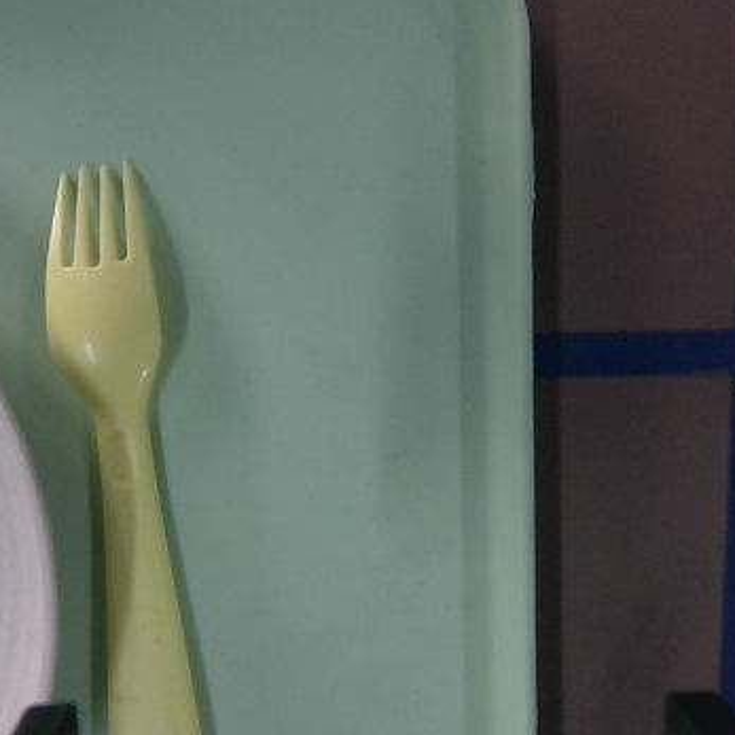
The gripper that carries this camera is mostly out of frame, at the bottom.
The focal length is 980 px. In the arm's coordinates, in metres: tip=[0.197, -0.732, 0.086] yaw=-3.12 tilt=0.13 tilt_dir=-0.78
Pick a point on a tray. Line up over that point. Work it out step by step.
Tray: at (303, 62)
Going straight down, the gripper lands at: (373, 611)
Offset right in the image: about -0.012 m
Offset up in the image: about 0.125 m
Image right, in the arm's axes = (cos(yaw), sin(yaw)) = (cos(-3.12), sin(-3.12)) = (-1.000, -0.022)
Image up, in the arm's axes = (-sin(yaw), cos(yaw)) = (0.022, -1.000)
Move = offset right * image right + offset up * image up = -0.012 * (-1.000, -0.022) + 0.125 * (0.022, -1.000) = (0.015, -0.125) m
New position = tip + move = (0.197, -0.732) + (0.015, -0.125) = (0.212, -0.857) m
Distance to move = sqrt(0.015^2 + (-0.125)^2) = 0.126 m
Lined up before the move (within 0.02 m)? 0.126 >= 0.02, so no
